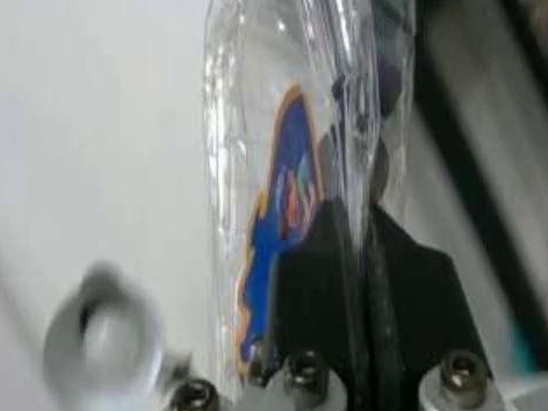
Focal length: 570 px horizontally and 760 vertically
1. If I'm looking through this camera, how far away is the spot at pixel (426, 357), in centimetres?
about 9.4 cm
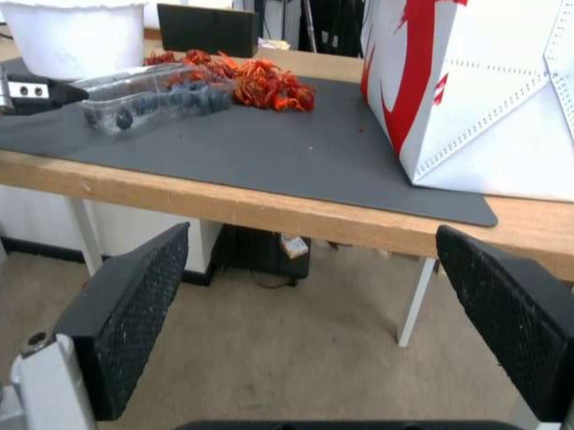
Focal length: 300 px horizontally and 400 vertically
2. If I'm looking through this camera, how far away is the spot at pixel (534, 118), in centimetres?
about 28.5 cm
